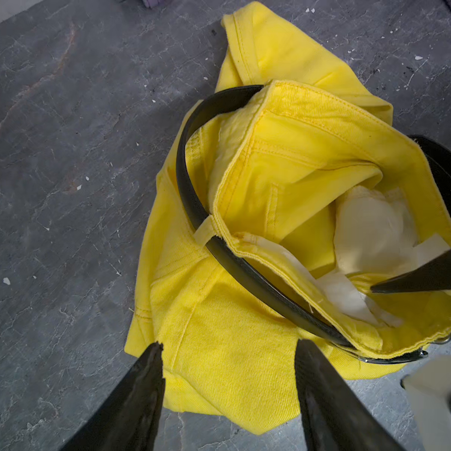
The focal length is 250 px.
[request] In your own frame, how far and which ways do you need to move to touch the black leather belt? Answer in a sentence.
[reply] It's 0.2 cm right, 7.2 cm up and 19.6 cm forward.
